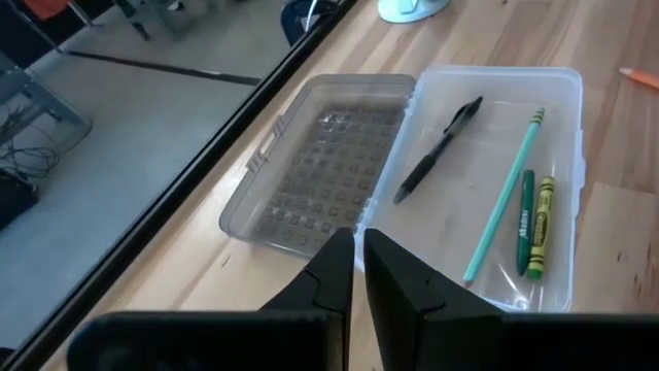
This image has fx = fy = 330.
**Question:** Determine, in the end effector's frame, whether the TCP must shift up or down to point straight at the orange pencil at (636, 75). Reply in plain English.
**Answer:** In the gripper frame, pointing straight at the orange pencil at (636, 75) requires the gripper to move up.

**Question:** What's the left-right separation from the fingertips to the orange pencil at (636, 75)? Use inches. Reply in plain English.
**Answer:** The off-center distance of the orange pencil at (636, 75) from the gripper centerline is 10.2 inches right.

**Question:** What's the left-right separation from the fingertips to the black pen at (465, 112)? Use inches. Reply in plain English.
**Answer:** The off-center distance of the black pen at (465, 112) from the gripper centerline is 4.5 inches right.

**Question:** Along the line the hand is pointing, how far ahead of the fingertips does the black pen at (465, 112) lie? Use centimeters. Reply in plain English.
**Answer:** Depth-wise, along the approach, the black pen at (465, 112) lies in front of the fingers by 22.1 centimeters.

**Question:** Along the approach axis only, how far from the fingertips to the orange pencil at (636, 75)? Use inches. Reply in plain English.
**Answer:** The fingertips would draw even with the orange pencil at (636, 75) after a forward move of 8.4 inches.

